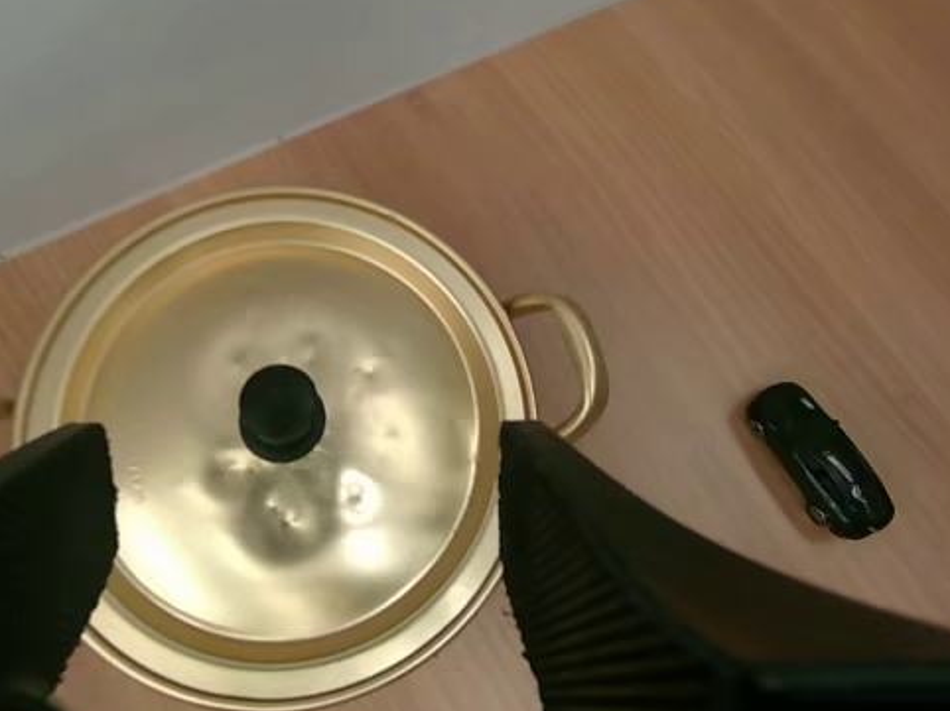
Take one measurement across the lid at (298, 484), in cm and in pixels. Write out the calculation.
Real span ≈ 16.7 cm
Endpoints: (196, 206), (374, 688)
Span in the image = sqrt((374 - 196)^2 + (688 - 206)^2) = 514 px
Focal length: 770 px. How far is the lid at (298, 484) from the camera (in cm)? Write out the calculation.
Depth = focal length * real span / span in the image = 770 * 16.7 / 514 = 25.0 cm
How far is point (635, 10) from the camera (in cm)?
42.8
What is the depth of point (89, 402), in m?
0.249
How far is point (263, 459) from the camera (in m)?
0.242
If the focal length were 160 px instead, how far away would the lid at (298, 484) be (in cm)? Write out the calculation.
Depth = focal length * real span / span in the image = 160 * 16.7 / 514 = 5.2 cm
